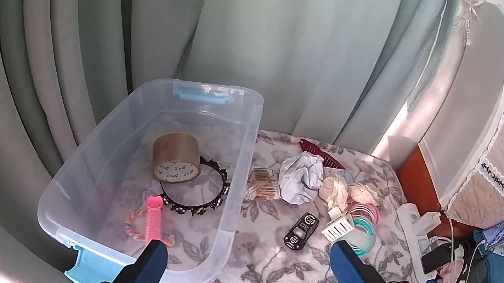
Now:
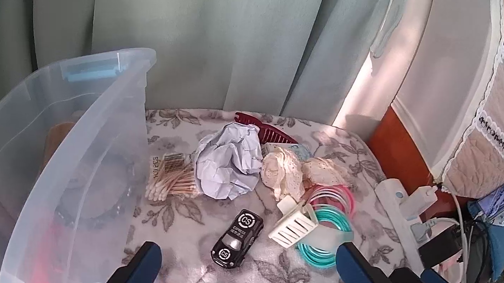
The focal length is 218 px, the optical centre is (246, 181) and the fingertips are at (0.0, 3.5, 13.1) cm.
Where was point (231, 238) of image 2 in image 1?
[299, 230]
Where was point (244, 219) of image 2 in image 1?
[308, 218]
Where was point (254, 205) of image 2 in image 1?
[312, 210]
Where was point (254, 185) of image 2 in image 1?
[314, 196]
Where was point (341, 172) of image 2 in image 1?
[373, 195]
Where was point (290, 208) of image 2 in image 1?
[337, 215]
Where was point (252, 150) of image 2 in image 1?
[317, 173]
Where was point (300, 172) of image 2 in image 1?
[347, 192]
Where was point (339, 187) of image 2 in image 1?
[370, 205]
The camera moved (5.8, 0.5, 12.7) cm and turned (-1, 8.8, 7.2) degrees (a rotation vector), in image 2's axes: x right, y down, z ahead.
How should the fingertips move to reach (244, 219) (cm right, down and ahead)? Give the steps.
In image 1: (308, 218)
Lens distortion: too large to triangulate
Depth by eye ≈ 24.0 cm
Right of the camera = (x - centre x) * depth / focal length = (244 - 246) * 24.0 / 218 = -0.2 cm
Down from the camera = (y - centre y) * depth / focal length = (219 - 181) * 24.0 / 218 = 4.2 cm
From the fingertips = (right, down, depth) - fingertips = (-0.2, 4.2, 24.0) - (0.0, 3.5, 13.1) = (-0.2, 0.7, 10.9) cm
Between the fingers? no
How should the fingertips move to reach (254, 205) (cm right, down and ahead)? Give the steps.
In image 1: (312, 210)
Lens distortion: too large to triangulate
Depth by eye ≈ 28.6 cm
Right of the camera = (x - centre x) * depth / focal length = (254 - 246) * 28.6 / 218 = 1.0 cm
Down from the camera = (y - centre y) * depth / focal length = (205 - 181) * 28.6 / 218 = 3.1 cm
From the fingertips = (right, down, depth) - fingertips = (1.0, 3.1, 28.6) - (0.0, 3.5, 13.1) = (1.0, -0.4, 15.5) cm
Between the fingers? no
